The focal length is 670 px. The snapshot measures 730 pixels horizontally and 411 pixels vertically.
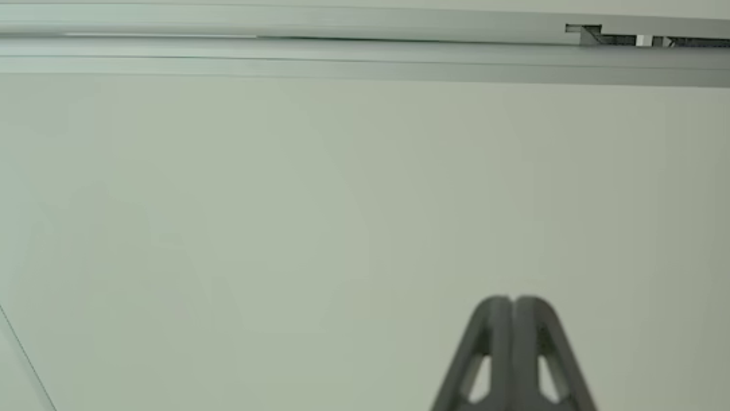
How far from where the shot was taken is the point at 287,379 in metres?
0.98

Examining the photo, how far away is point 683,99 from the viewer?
0.64 meters

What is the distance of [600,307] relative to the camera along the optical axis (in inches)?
31.14

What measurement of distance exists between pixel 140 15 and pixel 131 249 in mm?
305

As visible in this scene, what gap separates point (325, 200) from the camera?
31.85 inches

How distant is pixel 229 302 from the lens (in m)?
0.92

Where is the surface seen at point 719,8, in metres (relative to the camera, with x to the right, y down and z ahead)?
(0.334, -0.193, 0.596)

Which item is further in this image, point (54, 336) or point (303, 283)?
point (54, 336)

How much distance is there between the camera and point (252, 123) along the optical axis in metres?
0.78

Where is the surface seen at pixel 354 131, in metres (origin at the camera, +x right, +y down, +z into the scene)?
(-0.009, -0.080, 0.754)

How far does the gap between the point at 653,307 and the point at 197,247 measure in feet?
1.89

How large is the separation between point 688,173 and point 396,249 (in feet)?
1.17

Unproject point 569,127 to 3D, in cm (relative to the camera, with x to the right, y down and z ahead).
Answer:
(21.4, -8.6, 68.9)

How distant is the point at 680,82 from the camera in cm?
63.4

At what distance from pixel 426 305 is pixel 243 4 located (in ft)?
1.31

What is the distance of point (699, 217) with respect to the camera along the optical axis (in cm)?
69.7

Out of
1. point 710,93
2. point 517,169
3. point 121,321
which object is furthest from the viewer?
point 121,321

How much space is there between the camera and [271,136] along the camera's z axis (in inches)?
30.86

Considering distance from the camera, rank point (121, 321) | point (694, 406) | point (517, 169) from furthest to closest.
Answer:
point (121, 321), point (694, 406), point (517, 169)

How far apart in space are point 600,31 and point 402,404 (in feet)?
1.93

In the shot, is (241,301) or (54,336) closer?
(241,301)

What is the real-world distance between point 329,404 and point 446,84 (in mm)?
524

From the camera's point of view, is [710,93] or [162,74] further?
[162,74]
